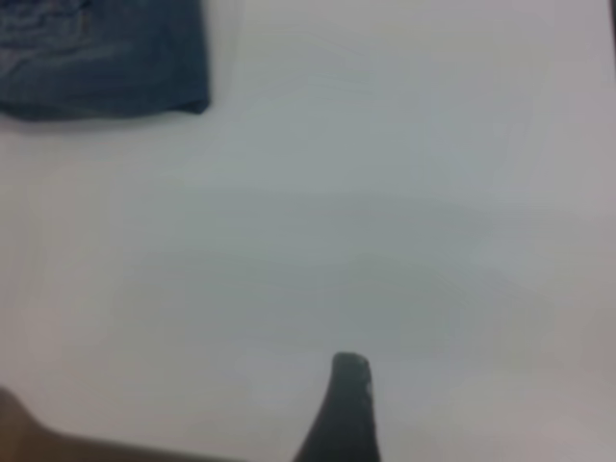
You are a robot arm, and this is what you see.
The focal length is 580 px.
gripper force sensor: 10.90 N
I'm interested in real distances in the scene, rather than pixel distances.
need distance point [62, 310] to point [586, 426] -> 35.9 cm
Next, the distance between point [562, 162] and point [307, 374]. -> 26.0 cm
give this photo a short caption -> folded dark blue fabric on a white table
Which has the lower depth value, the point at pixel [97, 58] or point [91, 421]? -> point [91, 421]
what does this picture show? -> a mostly bare white surface with a piece of dark blue folded fabric in the top left corner and a dark gripper finger poking in at the bottom.
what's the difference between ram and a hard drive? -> ram holds data temporarily while the computer is running, while a hard drive keeps it even when the power is off.
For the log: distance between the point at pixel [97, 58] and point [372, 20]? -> 24.5 cm
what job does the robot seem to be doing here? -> probably folding or handling cloth
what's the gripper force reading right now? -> the gripper force reads 10.90 N.
